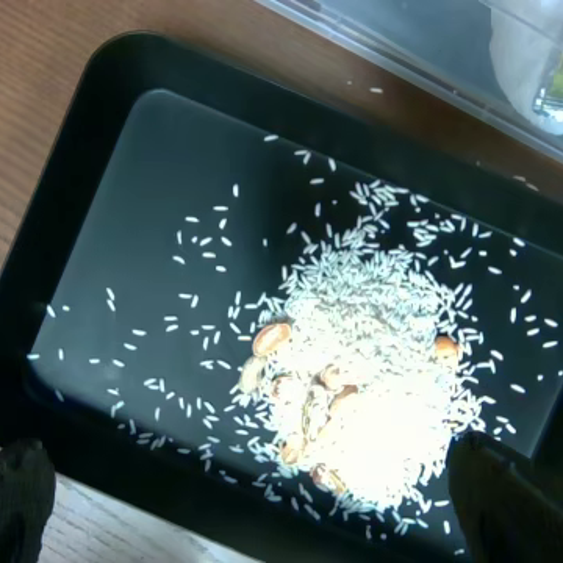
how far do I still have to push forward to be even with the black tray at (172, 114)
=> 0.189 m more.
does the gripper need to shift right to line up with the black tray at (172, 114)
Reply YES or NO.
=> NO
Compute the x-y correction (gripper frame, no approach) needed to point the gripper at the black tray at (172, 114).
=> Move 0.035 m to the left and 0.036 m up.
